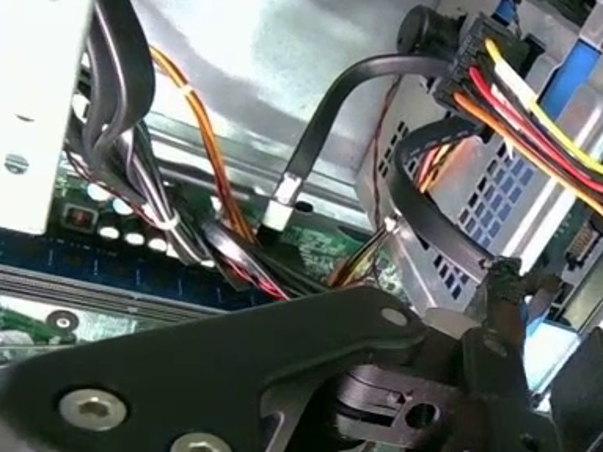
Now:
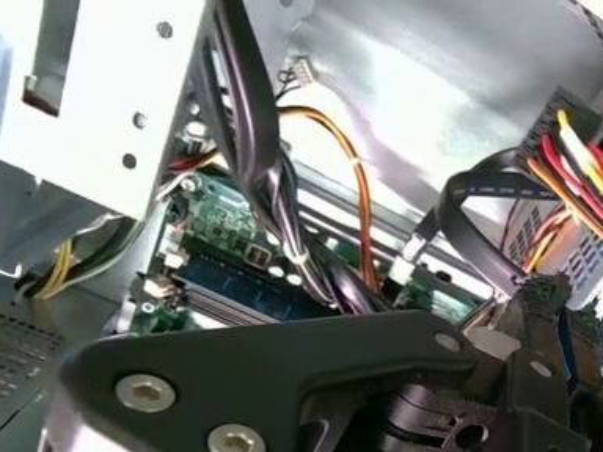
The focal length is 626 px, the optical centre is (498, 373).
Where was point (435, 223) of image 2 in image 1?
[306, 158]
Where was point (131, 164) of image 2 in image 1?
[20, 167]
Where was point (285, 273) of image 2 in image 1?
[121, 233]
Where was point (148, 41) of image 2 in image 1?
[23, 3]
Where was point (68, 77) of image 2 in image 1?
out of view
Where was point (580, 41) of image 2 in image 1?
out of view
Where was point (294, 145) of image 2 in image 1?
hidden
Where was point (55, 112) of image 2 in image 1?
out of view
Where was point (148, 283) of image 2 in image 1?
out of view
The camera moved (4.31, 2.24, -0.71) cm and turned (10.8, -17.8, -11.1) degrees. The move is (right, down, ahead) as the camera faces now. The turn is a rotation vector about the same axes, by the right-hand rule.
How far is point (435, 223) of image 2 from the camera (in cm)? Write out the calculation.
Match in image 1: (306, 158)
Lens distortion: small
Without the rotation = (306, 158) rotated by (-10.8, 17.8, 11.1) degrees = (540, 277)
Shift in x = 540 − 435 = 105 px
Pixels from centre = 540 − 498 = 42 px
Depth = (focal length × move right − pixels from centre × move ahead) ÷ shift = (626 × 4.31 − 42 × (-0.71)) ÷ 105 = (2698.06 − (-29.82)) ÷ 105 = 2727.88 ÷ 105 = 26.0 cm
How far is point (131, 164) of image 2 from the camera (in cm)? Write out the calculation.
Match in image 1: (20, 167)
Lens distortion: too large to triangulate
Depth by eye ≈ 13.8 cm
